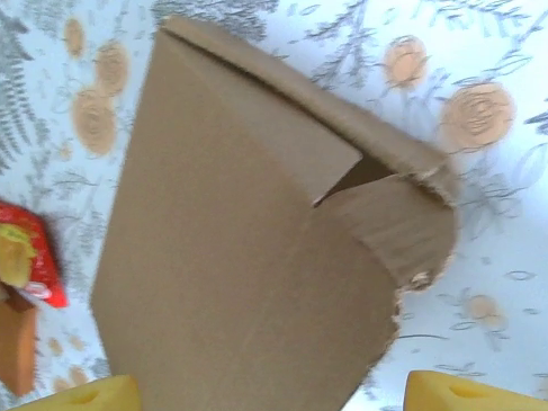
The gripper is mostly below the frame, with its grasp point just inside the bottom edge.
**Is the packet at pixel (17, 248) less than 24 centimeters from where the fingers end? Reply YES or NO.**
NO

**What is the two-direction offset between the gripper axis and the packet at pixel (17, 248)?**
left: 21.9 centimeters, then down: 10.7 centimeters

